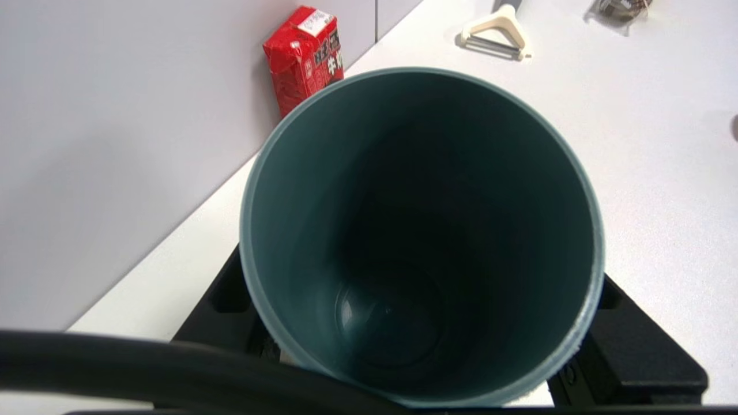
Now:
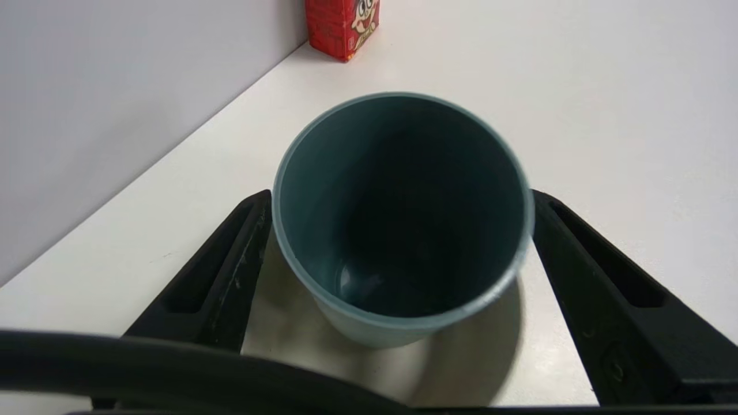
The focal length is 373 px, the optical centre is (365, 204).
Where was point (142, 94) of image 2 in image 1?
[139, 197]
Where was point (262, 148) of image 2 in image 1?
hidden
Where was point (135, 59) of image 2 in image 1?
[131, 171]
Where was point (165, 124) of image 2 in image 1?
[160, 217]
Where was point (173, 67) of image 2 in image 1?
[165, 171]
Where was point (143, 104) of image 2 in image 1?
[140, 204]
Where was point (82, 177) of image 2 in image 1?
[88, 272]
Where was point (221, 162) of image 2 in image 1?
[211, 246]
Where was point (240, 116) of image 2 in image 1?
[227, 201]
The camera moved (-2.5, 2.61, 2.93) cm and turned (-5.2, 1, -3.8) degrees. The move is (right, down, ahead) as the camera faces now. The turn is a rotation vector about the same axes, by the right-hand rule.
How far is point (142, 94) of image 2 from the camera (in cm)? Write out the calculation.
Match in image 1: (139, 197)
Lens distortion: small
Without the rotation = (139, 197) rotated by (5.2, -1, 3.8) degrees = (130, 147)
Parallax in y = 147 - 94 = 53 px
Pixels from centre = 147 - 204 = -57 px
Depth = (focal length * move down - pixels from centre * move ahead) / parallax = (373 * 2.61 - (-57) * 2.93) / 53 = (973.53 - (-167.01)) / 53 = 1140.54 / 53 = 21.5 cm
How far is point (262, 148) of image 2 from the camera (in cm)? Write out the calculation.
Match in image 1: hidden, so can't triangulate
Depth ≈ 24.9 cm
